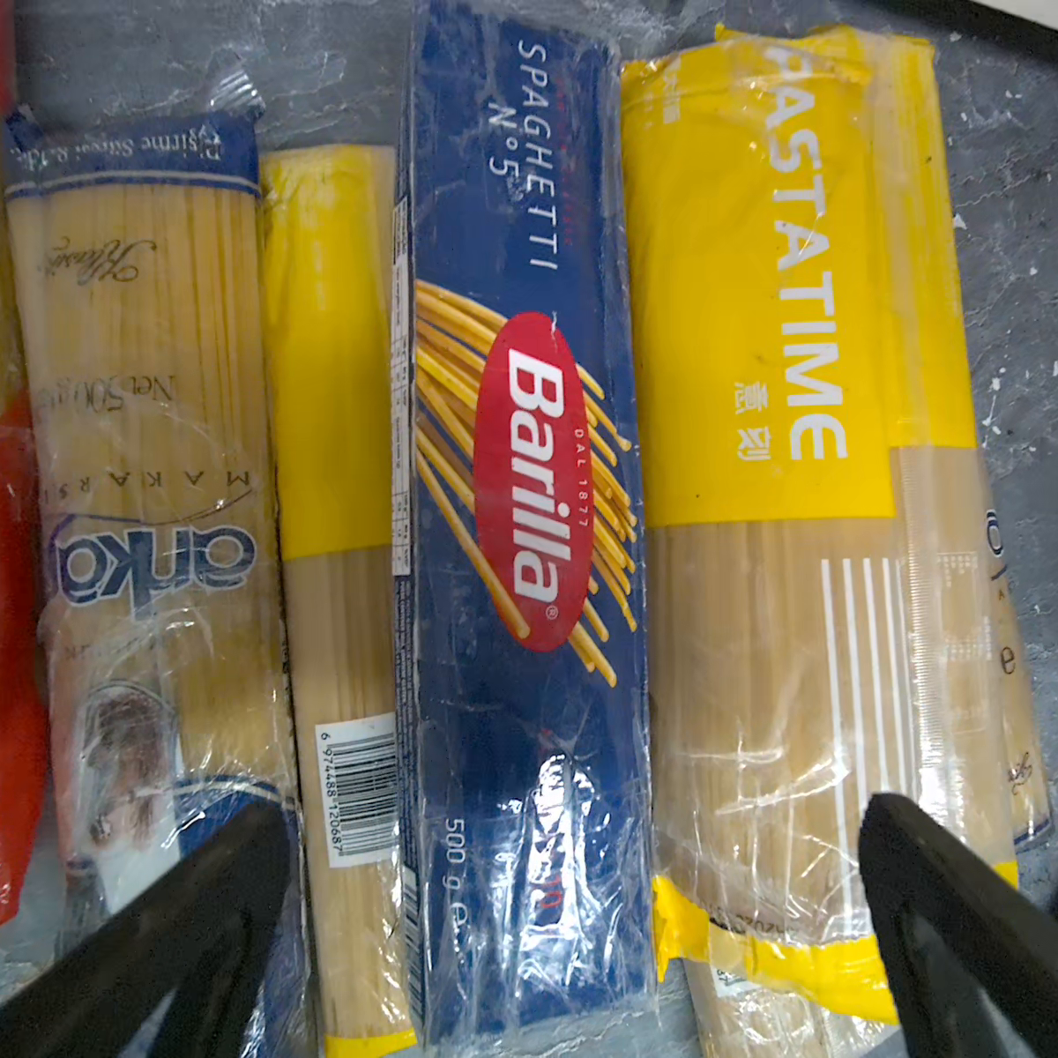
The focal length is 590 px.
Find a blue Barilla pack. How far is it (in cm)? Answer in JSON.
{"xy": [522, 696], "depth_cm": 14.8}
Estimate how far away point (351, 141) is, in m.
0.219
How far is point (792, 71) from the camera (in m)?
0.186
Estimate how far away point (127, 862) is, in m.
0.154
